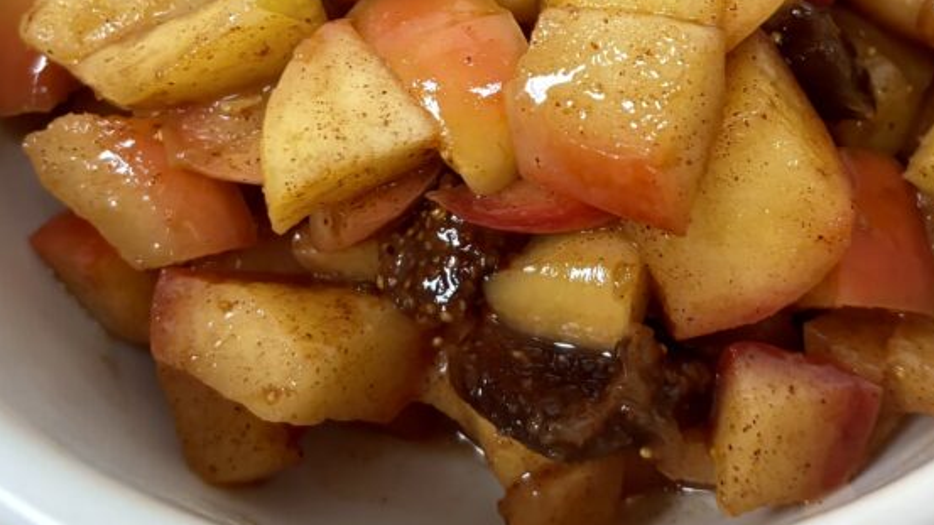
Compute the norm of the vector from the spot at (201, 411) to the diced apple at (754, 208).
approx. 5.8 centimetres

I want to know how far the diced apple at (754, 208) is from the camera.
approx. 19.1 centimetres

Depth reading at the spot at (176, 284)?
approx. 20.1 centimetres

